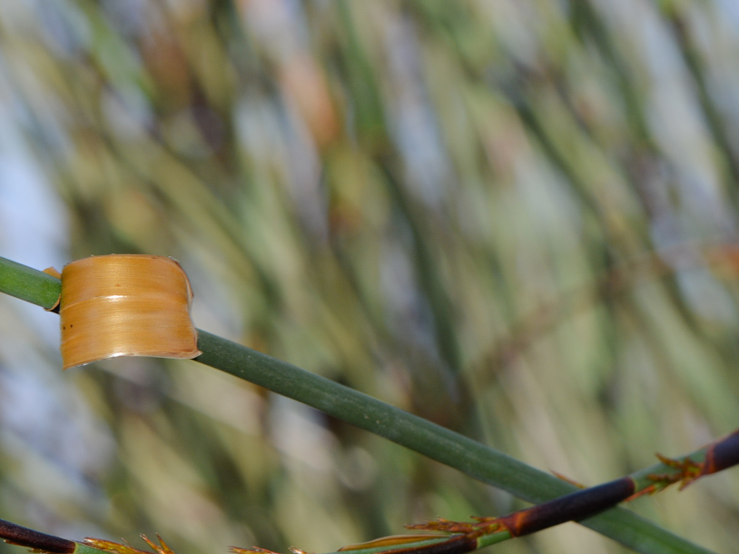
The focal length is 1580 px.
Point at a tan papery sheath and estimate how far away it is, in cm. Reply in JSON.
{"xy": [125, 309], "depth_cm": 15.4}
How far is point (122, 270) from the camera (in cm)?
15.4
